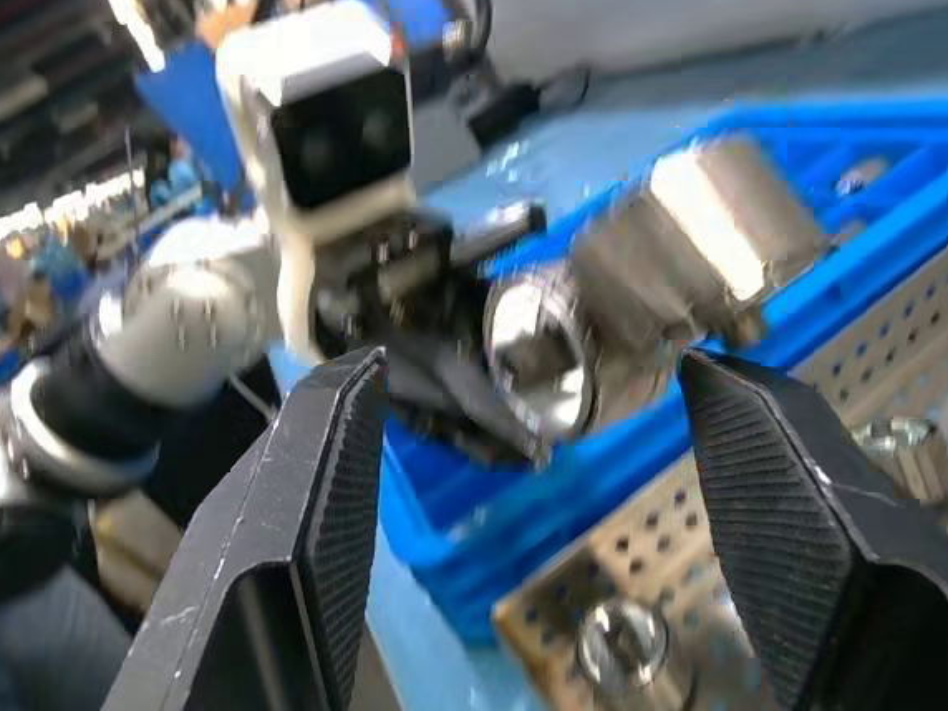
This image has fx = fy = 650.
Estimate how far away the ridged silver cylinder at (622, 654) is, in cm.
21.7
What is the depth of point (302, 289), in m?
0.204
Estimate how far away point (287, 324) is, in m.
0.209
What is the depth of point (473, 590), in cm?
25.6
